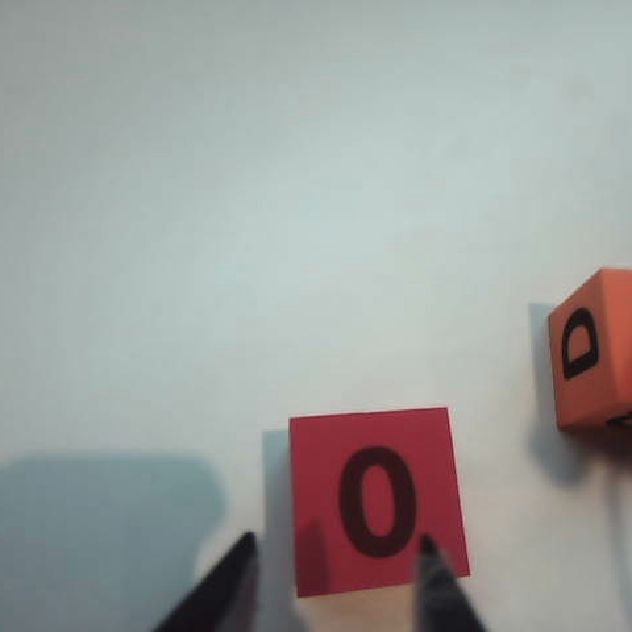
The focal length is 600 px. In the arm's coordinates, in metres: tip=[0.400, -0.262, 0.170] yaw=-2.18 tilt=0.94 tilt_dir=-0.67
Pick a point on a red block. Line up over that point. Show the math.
Red block: at (373, 473)
Spot straight below the gripper: (333, 571)
Error right in the picture ~ 0.010 m
Error up in the picture ~ 0.028 m
Picture right, in the arm's axes = (cos(yaw), sin(yaw)) = (cos(-2.18), sin(-2.18)) = (-0.572, -0.820)
Picture up, in the arm's axes = (-sin(yaw), cos(yaw)) = (0.820, -0.572)
Move = error right * picture right + error up * picture up = 0.010 * (-0.572, -0.820) + 0.028 * (0.820, -0.572) = (0.017, -0.024) m
New position = tip + move = (0.400, -0.262) + (0.017, -0.024) = (0.417, -0.286) m
Distance to move = sqrt(0.017**2 + (-0.024)**2) = 0.029 m
Lined up before moving (within 0.02 m)? 0.029 >= 0.02, so no
